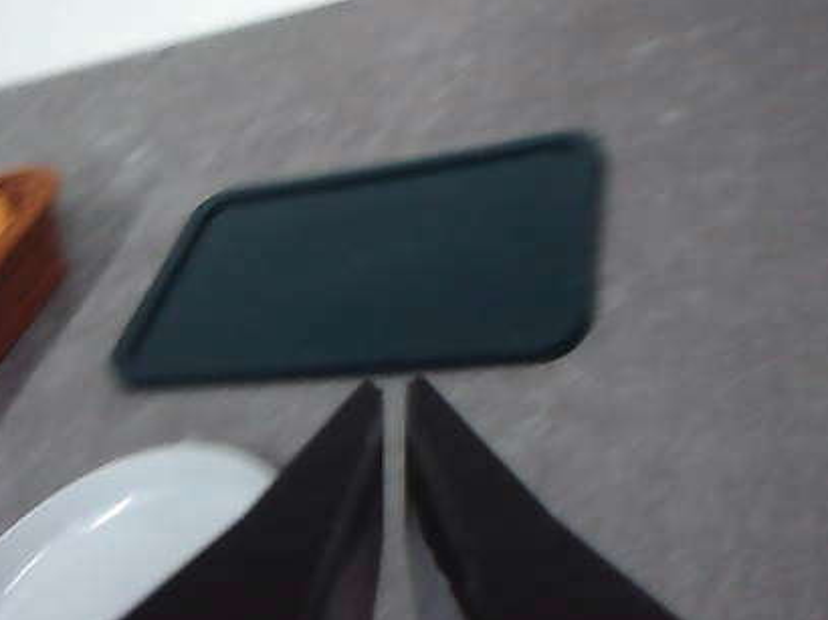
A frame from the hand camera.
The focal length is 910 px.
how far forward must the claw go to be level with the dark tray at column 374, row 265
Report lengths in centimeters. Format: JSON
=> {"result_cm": 33.4}
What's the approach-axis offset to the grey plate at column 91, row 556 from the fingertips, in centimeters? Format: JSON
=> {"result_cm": 21.2}
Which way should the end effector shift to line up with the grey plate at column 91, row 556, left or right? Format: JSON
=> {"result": "left"}
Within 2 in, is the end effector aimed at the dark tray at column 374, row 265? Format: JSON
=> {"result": false}
